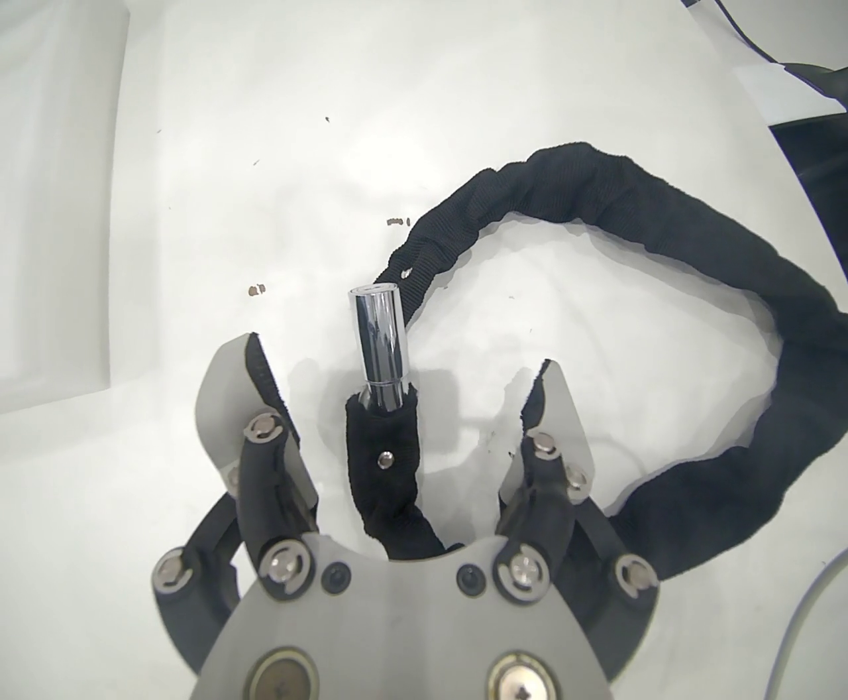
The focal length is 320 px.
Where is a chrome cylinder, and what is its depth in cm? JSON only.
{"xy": [379, 346], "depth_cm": 10.9}
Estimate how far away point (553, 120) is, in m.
0.160
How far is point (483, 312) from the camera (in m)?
0.150
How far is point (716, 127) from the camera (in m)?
0.150
